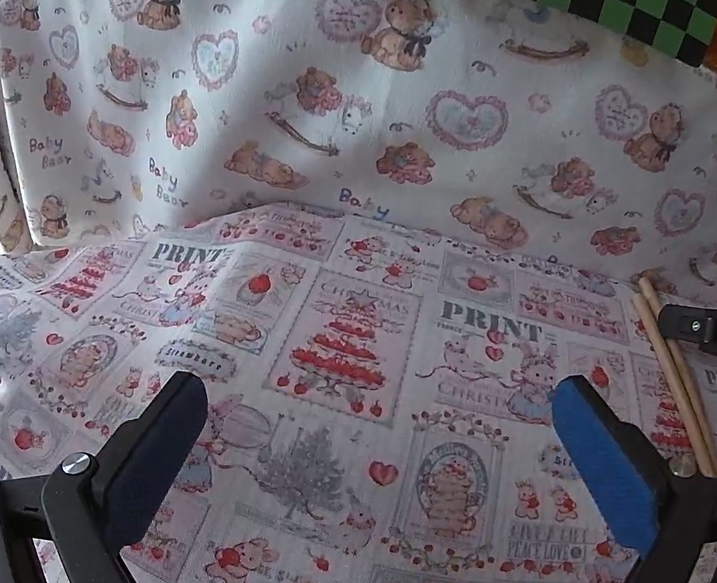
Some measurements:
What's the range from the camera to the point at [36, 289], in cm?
19.7 cm
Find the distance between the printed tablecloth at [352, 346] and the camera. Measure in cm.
17.8 cm
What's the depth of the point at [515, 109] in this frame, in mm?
160 mm
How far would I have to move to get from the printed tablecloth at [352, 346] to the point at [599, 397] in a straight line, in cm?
11.0 cm
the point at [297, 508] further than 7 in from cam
no
